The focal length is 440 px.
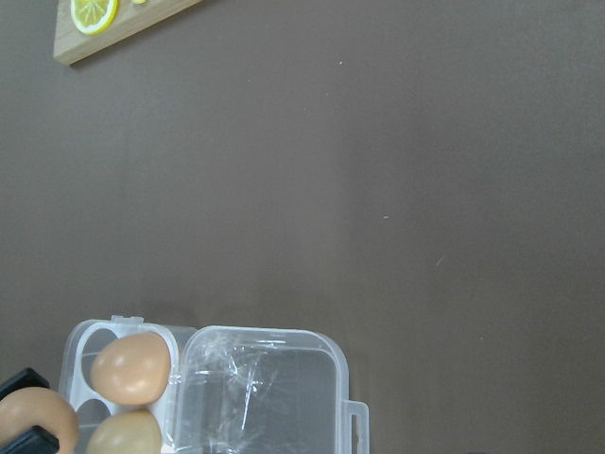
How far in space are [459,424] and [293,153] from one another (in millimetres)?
189

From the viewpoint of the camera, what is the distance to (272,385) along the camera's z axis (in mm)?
264

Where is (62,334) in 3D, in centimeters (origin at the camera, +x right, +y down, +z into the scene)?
(-20.3, 9.2, 36.9)

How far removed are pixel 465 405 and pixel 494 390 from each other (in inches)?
0.64

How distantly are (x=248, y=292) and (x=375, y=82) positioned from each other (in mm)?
160

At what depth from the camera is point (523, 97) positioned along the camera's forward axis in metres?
0.24

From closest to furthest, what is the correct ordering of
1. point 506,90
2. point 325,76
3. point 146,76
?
point 506,90 < point 325,76 < point 146,76

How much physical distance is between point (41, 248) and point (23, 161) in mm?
109

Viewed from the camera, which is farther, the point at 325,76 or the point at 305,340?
the point at 325,76

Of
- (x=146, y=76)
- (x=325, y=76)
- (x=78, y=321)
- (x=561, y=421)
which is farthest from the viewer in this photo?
(x=146, y=76)

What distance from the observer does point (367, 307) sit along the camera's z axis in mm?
252

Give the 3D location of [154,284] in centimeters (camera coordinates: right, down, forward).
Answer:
(-11.3, 4.5, 33.3)

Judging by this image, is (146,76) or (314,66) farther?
(146,76)

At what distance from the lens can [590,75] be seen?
22.3cm

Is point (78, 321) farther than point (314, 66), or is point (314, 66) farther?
point (78, 321)

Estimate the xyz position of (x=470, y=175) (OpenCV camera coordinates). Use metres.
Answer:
(0.092, -0.028, 0.241)

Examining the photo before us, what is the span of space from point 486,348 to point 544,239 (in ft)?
0.20

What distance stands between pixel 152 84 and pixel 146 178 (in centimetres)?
8.6

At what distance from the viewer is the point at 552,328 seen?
0.684 ft

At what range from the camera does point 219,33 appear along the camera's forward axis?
0.35m

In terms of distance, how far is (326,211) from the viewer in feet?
0.91

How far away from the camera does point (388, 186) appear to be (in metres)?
0.26

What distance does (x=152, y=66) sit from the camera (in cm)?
38.5
